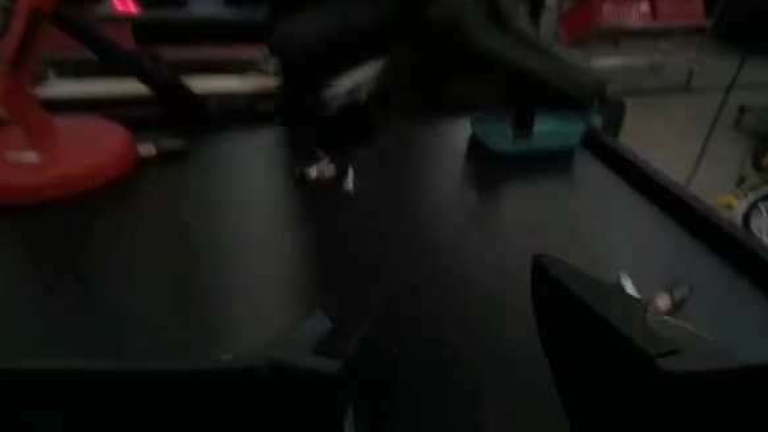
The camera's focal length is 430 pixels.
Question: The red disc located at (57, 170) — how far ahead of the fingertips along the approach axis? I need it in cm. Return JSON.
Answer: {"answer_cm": 27.3}

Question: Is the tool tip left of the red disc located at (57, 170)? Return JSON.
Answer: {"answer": false}

